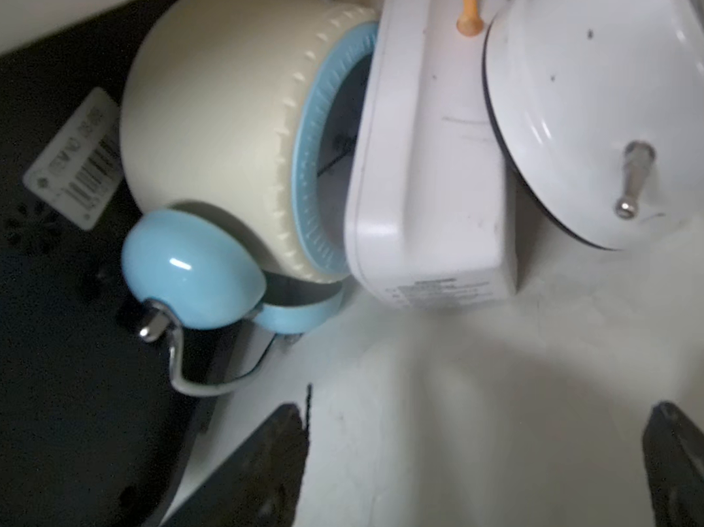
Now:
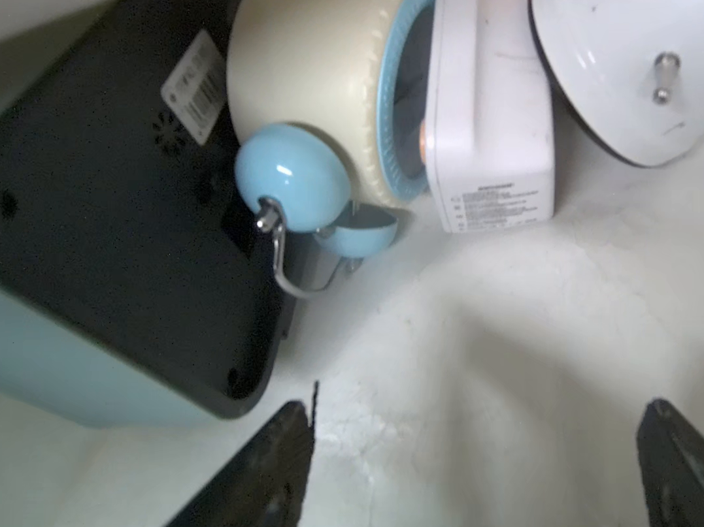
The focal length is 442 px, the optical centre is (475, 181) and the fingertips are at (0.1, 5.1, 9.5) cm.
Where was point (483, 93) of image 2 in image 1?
[422, 169]
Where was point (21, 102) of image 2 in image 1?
out of view
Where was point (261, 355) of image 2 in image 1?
[169, 460]
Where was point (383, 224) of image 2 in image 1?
[321, 298]
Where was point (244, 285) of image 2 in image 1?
[145, 384]
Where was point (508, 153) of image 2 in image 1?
[448, 247]
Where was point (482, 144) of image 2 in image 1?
[416, 235]
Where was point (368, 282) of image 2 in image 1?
[305, 360]
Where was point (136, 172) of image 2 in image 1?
out of view
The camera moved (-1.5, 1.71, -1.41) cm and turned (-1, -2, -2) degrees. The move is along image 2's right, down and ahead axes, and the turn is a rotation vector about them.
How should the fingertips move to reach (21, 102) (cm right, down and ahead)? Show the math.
Same point in image 1: out of view, so can't triangulate
Depth: about 8.6 cm
Right of the camera: about -8.9 cm
Down from the camera: about -1.4 cm
Offset = (right, down, depth) - fingertips = (-8.9, -1.4, 8.6) - (0.1, 5.1, 9.5) = (-9.0, -6.5, -0.9) cm
Would closing now pinch that exact spot? no
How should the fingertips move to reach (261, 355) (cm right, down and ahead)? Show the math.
Same point in image 1: (169, 460)
Lens distortion: small
Without the rotation = (169, 460) rotated by (1, 2, 2) degrees = (185, 433)
Disparity in y = 433 - 355 = 78 px
Pixels from centre = 433 - 181 = 252 px
Depth = (focal length * move down - pixels from centre * move ahead) / disparity = (442 * 1.71 - 252 * (-1.41)) / 78 = (755.82 - (-355.32)) / 78 = 1111.14 / 78 = 14.2 cm
Right of the camera: about -6.9 cm
Down from the camera: about 5.2 cm
Offset = (right, down, depth) - fingertips = (-6.9, 5.2, 14.2) - (0.1, 5.1, 9.5) = (-7.0, 0.1, 4.7) cm
Would closing now pinch that exact spot? no
